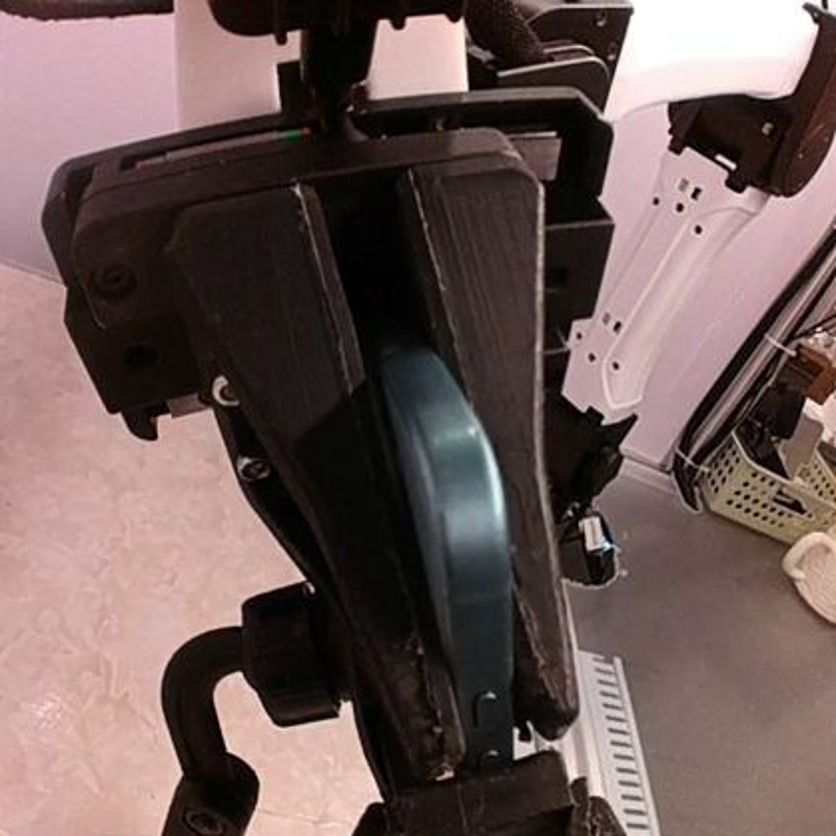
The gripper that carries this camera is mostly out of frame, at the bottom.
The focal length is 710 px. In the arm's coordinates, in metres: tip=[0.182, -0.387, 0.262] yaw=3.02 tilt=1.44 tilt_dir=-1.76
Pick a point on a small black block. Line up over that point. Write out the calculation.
Small black block: at (477, 823)
Going straight down, the gripper lands at: (485, 829)
Gap right in the picture ≈ -0.005 m
Gap up in the picture ≈ -0.005 m
Picture right, in the arm's axes = (cos(yaw), sin(yaw)) = (cos(3.02), sin(3.02)) = (-0.993, 0.121)
Picture up, in the arm's axes = (-sin(yaw), cos(yaw)) = (-0.121, -0.993)
Move = gap right × picture right + gap up × picture up = -0.005 × (-0.993, 0.121) + (-0.005) × (-0.121, -0.993) = (0.006, 0.004) m
New position = tip + move = (0.182, -0.387) + (0.006, 0.004) = (0.188, -0.383) m
Distance to move = √(0.006² + 0.004²) = 0.007 m
Already lined up (within 0.02 m)? 0.007 < 0.02, so yes
